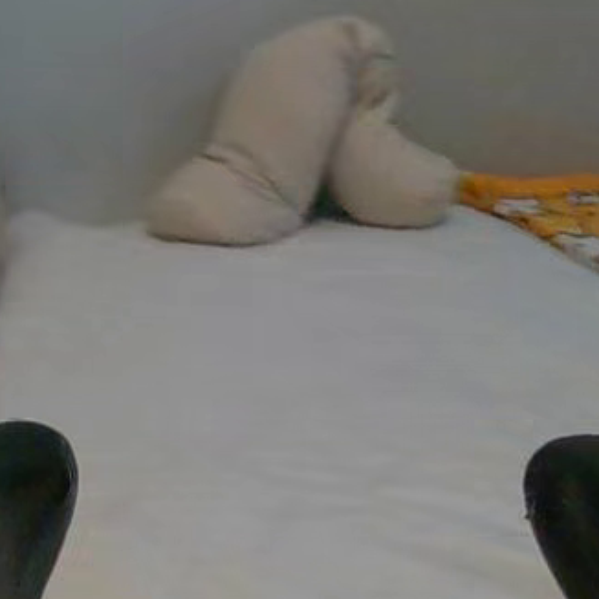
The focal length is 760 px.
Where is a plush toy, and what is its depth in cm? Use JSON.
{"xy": [306, 114], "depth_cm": 104.3}
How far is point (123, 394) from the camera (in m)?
0.679
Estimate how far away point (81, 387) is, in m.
0.696
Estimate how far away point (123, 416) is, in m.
0.644
